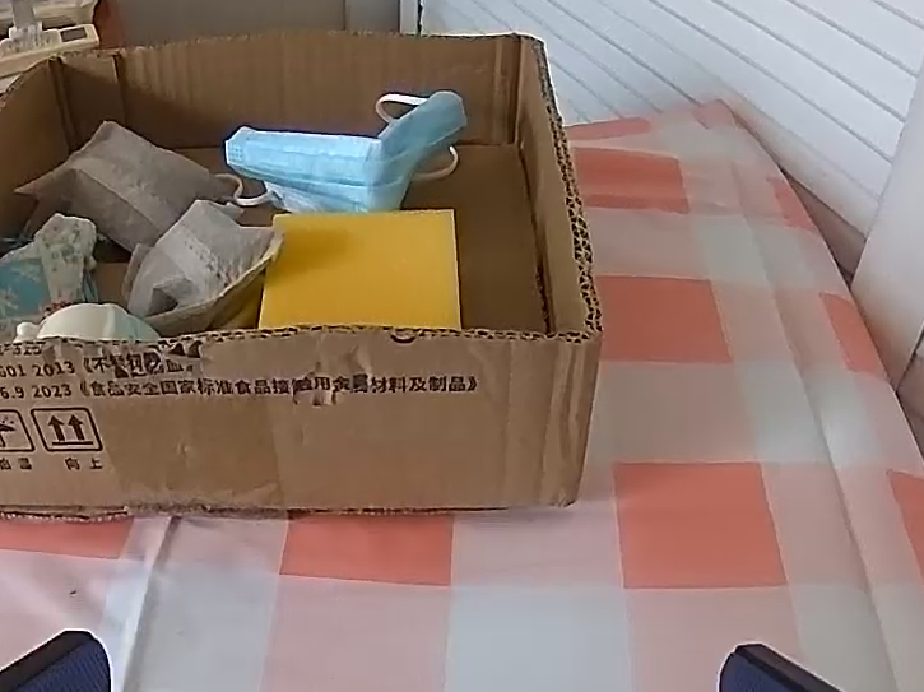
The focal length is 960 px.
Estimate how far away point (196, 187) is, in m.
0.410
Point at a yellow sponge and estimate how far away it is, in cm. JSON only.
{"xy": [347, 268], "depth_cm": 33.6}
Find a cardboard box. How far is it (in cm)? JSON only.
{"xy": [482, 412], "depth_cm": 28.3}
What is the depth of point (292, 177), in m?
0.380
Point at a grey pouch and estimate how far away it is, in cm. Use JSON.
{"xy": [120, 182], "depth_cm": 39.2}
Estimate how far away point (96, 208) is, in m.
0.390
